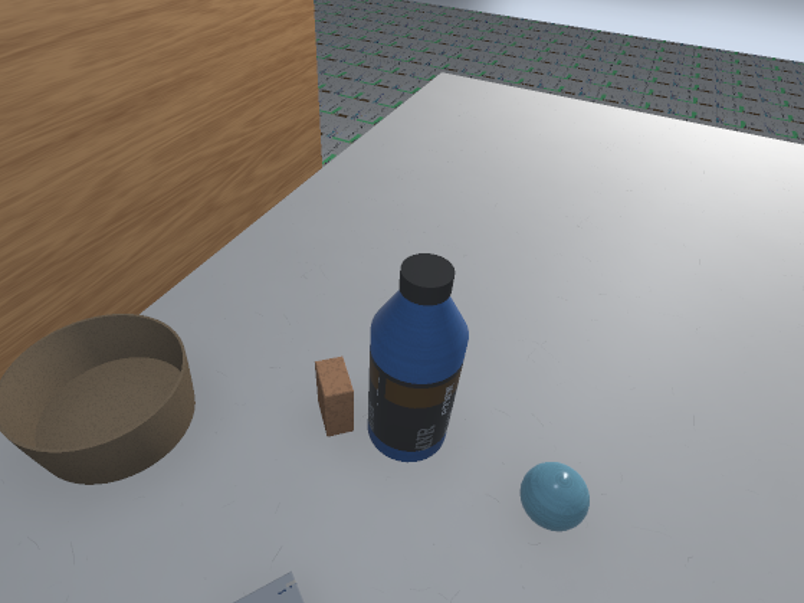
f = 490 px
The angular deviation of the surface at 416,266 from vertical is 90°.
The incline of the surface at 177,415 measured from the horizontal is 84°.
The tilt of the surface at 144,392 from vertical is 90°.
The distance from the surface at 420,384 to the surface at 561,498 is 4 inches.
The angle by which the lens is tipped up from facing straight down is 48°.
